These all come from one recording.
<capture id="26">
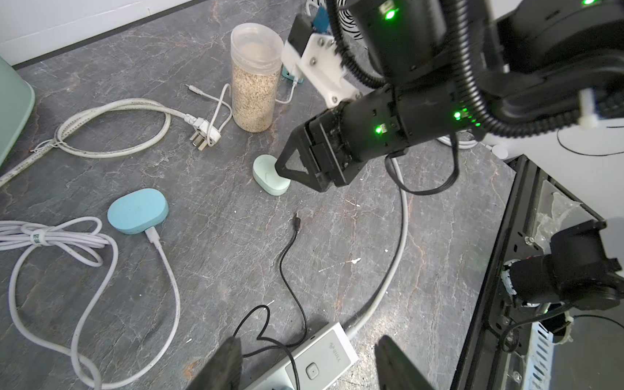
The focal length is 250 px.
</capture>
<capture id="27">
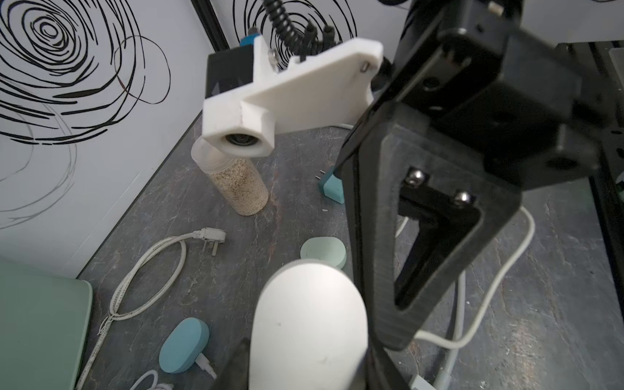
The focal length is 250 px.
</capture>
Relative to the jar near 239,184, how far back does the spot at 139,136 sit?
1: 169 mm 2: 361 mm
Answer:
1: 169 mm
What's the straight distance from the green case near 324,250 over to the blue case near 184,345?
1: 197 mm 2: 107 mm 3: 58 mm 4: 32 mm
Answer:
1: 197 mm
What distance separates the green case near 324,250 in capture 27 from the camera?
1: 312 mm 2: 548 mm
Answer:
1: 312 mm
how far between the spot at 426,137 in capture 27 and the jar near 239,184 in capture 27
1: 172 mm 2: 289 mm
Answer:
2: 289 mm
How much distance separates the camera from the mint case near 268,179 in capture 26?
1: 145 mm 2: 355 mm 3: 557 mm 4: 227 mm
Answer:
2: 355 mm
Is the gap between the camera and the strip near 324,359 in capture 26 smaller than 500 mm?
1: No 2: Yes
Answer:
2: Yes
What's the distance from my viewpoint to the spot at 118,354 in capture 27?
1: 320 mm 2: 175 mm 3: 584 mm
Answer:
1: 320 mm
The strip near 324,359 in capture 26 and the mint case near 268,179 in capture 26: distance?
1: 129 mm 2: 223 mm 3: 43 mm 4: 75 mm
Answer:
2: 223 mm
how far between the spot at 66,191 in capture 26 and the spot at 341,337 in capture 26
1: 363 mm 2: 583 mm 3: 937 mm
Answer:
1: 363 mm
